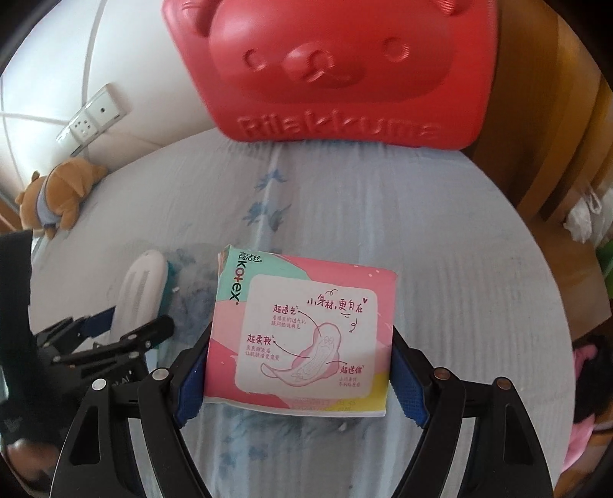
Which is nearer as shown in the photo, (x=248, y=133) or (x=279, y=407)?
(x=279, y=407)

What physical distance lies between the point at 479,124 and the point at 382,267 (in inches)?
6.47

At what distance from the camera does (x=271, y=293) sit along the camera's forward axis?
91 mm

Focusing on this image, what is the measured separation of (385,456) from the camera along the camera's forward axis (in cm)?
10.3

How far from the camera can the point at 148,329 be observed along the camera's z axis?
5.48 inches

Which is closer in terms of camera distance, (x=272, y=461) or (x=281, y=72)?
(x=272, y=461)

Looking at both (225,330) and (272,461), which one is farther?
(272,461)

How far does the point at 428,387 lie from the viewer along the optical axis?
2.40 inches

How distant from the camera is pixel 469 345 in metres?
0.12

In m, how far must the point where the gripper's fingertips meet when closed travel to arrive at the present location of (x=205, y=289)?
0.10

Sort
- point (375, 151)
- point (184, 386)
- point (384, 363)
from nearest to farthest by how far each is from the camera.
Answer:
point (184, 386) → point (384, 363) → point (375, 151)

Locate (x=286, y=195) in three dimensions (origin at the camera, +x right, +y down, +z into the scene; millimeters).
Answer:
(-14, -61, 211)

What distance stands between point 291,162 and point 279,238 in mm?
94

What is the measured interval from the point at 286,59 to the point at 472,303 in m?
0.22

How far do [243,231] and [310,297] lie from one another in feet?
0.43

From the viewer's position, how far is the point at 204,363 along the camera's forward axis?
0.08m

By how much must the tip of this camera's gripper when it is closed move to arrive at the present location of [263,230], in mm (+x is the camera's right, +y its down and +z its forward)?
(-34, -63, 68)

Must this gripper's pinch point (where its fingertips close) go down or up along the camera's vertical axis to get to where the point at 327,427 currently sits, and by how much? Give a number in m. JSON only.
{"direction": "down", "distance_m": 0.067}

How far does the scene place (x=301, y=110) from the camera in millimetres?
183

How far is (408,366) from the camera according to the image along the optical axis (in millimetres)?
73

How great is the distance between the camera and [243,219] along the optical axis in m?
0.21

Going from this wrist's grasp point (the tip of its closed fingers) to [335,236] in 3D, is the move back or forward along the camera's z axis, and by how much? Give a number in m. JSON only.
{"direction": "forward", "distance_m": 0.052}

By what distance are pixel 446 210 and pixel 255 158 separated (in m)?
0.21

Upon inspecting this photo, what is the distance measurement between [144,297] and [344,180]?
0.20 meters

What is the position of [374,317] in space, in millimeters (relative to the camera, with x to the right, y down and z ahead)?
(30, 23, 91)

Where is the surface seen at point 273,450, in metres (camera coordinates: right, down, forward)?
(-0.019, 0.124, 0.118)

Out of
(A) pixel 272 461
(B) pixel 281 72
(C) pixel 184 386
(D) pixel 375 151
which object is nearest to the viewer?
(C) pixel 184 386
